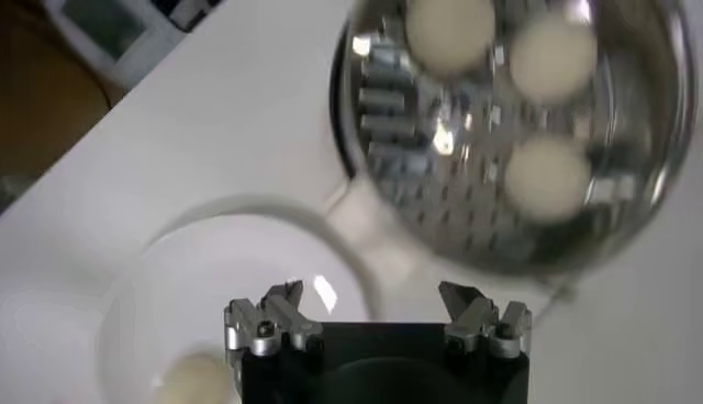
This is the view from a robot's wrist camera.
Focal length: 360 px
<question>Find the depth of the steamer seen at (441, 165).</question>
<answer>about 13 inches</answer>
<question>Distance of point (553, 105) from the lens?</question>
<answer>about 14 inches</answer>
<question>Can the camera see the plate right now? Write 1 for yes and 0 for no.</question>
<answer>1</answer>
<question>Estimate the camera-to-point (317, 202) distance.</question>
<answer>about 18 inches</answer>
